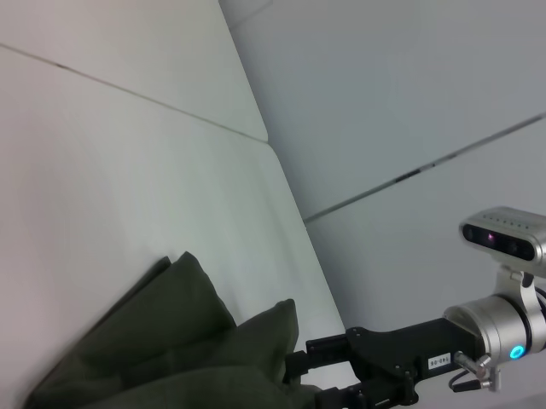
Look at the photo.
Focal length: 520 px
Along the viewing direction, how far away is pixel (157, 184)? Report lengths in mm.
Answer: 513 millimeters
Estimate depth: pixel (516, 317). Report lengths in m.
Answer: 0.447 meters
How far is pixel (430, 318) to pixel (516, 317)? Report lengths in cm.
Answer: 37.0 centimeters
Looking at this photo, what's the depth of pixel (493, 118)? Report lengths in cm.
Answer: 77.0 centimeters
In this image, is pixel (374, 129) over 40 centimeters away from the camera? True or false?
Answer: True
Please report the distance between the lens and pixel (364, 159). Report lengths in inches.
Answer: 33.3 inches
